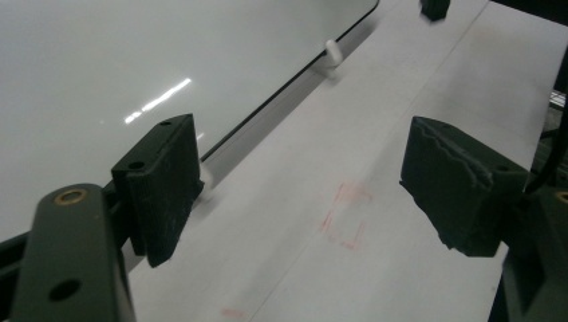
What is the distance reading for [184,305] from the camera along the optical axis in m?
0.161

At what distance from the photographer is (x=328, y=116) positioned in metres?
0.257

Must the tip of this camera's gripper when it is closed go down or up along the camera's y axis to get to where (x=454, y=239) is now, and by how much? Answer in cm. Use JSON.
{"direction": "down", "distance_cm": 2.7}

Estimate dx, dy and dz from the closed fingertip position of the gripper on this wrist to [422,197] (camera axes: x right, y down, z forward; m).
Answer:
(0.042, 0.017, -0.010)

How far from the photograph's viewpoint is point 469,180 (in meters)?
0.078

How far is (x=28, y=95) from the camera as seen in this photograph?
12.8 centimetres

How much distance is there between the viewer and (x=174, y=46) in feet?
0.562

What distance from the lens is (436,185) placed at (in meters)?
0.091

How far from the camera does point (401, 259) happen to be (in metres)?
0.186

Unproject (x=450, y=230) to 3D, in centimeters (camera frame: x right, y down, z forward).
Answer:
(4.9, 2.0, 8.6)

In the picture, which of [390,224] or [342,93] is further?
[342,93]

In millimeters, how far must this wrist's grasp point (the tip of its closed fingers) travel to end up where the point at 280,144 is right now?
126

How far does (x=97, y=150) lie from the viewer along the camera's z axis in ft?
0.476

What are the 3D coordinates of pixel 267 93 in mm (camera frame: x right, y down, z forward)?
(-13, -51, 219)

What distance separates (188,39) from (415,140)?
0.476 ft

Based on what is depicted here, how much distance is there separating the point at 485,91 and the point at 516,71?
6.6 centimetres

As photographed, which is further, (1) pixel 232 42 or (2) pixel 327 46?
(2) pixel 327 46

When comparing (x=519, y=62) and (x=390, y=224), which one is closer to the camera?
(x=390, y=224)

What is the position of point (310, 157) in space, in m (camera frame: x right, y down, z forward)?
(0.020, -0.003, 0.228)

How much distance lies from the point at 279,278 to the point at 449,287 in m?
0.106

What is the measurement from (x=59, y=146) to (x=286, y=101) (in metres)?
0.173

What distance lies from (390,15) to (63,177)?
0.392 meters

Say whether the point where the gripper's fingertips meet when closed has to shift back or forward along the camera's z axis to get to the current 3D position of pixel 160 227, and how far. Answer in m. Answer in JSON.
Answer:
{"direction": "back", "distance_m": 0.031}

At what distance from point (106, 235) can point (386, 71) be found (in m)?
0.303

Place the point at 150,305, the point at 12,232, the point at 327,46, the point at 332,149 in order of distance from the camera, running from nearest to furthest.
the point at 12,232, the point at 150,305, the point at 332,149, the point at 327,46

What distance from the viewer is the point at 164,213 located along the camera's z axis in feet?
0.256

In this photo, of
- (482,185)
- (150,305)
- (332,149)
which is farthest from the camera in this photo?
(332,149)
